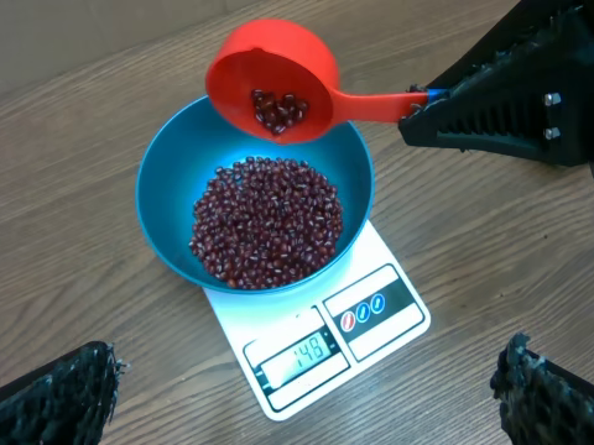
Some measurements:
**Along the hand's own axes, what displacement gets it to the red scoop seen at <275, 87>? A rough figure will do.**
In the end effector's own frame, reaching the red scoop seen at <275, 87> takes a move of 2 cm to the left, 5 cm up and 13 cm forward.

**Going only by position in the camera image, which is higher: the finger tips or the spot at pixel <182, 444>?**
In the camera image, the finger tips appear higher than the spot at pixel <182, 444>.

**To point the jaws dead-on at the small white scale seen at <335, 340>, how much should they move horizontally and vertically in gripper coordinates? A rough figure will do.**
Go 2 cm to the right and 15 cm down.

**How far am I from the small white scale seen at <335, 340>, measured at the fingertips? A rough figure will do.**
My estimate: 23 cm.

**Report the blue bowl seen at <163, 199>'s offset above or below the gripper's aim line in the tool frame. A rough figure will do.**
For the arm to point straight at the blue bowl seen at <163, 199>, its up/down shift in the gripper's own frame is 5 cm down.

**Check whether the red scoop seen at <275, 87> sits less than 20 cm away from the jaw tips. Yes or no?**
yes

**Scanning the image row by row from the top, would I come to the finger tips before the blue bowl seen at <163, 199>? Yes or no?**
No.

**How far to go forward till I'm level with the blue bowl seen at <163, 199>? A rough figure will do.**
About 21 cm along the axis.

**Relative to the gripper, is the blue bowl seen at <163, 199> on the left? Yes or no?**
yes

